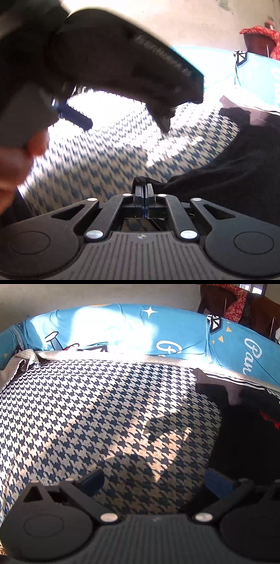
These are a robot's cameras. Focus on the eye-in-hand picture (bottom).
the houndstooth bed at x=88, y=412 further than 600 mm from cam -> no
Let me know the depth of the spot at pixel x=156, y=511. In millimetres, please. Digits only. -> 191
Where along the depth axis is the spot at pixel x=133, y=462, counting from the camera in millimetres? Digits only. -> 244
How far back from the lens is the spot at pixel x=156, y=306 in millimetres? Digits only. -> 403
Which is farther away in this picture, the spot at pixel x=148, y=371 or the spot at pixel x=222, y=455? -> spot at pixel x=148, y=371
